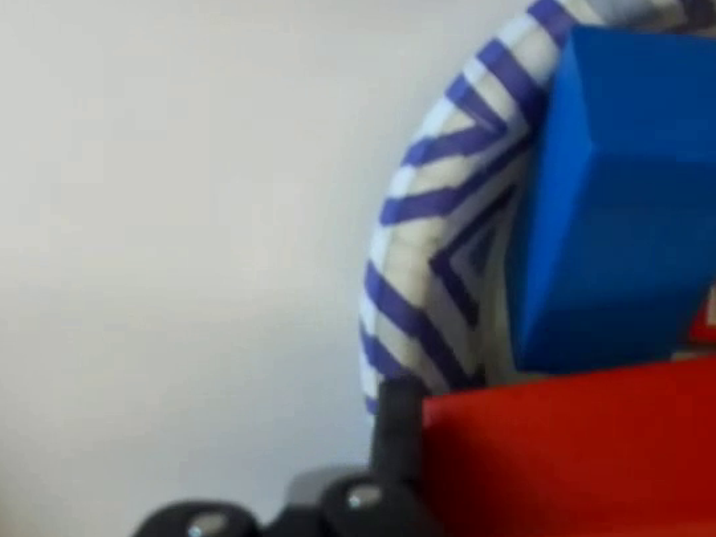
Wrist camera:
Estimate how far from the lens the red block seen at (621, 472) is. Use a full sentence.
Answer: Along the camera's viewing axis, the red block seen at (621, 472) is 15.1 cm out.
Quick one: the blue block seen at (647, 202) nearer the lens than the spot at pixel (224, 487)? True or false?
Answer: true
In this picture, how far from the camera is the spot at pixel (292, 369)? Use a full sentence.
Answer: Along the camera's viewing axis, the spot at pixel (292, 369) is 21.5 cm out.
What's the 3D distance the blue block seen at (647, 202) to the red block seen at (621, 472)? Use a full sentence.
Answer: The 3D distance between the blue block seen at (647, 202) and the red block seen at (621, 472) comes to 4.4 cm.
